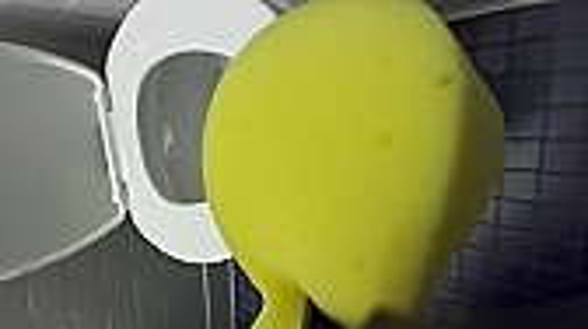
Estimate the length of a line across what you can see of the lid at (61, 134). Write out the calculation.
Physical size: about 33.8 cm
Opposite edges: (61, 57), (61, 257)
Size in pixels = 257 - 57 = 200 px
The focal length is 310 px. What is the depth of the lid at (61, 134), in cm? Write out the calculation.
Depth = focal length * physical size / size in pixels = 310 * 33.8 / 200 = 52.4 cm
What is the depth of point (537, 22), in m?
0.462
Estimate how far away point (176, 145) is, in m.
0.553
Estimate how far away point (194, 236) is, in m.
0.440
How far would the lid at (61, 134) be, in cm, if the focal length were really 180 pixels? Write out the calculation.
Depth = focal length * physical size / size in pixels = 180 * 33.8 / 200 = 30.4 cm
